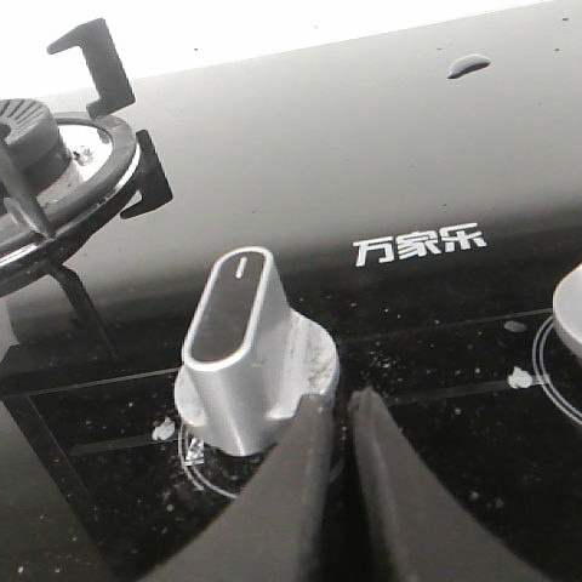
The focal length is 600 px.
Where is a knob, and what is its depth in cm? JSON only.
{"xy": [255, 354], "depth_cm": 13.6}
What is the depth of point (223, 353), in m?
0.13
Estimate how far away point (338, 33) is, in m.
0.52
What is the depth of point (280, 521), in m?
0.07
